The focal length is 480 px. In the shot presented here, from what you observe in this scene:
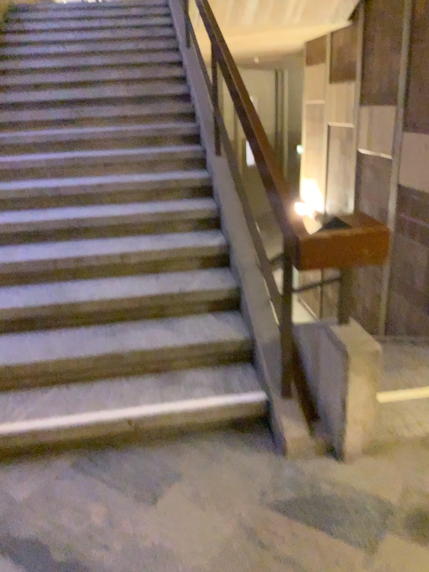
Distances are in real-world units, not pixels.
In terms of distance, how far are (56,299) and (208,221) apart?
1110 mm

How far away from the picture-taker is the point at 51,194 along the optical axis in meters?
3.29

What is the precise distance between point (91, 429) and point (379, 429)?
1.25 meters

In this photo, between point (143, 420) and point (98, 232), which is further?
point (98, 232)

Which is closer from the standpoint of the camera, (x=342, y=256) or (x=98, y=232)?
(x=342, y=256)

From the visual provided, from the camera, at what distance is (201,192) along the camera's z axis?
3334 mm

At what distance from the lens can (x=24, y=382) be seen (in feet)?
7.59

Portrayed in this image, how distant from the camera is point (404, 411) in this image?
2.20m

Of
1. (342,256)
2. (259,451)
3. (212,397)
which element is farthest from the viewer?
(212,397)

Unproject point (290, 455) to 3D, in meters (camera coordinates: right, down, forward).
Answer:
(0.31, 0.72, 1.96)

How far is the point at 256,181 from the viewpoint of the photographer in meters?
2.33

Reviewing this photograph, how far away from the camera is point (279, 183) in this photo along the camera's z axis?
1.90 metres

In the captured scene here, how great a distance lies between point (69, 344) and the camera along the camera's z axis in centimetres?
239

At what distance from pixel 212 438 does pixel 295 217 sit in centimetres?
105

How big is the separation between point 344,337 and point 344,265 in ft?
1.11

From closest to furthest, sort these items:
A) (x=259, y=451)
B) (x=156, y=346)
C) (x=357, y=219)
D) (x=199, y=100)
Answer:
1. (x=357, y=219)
2. (x=259, y=451)
3. (x=156, y=346)
4. (x=199, y=100)

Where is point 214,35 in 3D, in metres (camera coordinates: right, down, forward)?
(0.01, -1.40, 2.75)

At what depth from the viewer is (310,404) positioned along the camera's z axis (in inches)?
88.8

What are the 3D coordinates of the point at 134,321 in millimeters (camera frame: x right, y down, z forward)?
(-414, 219, 2492)

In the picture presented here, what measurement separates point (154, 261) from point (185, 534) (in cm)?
158

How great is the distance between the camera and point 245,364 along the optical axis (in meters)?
2.36

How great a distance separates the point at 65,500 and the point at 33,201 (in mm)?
2103

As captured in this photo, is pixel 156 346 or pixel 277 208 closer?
pixel 277 208
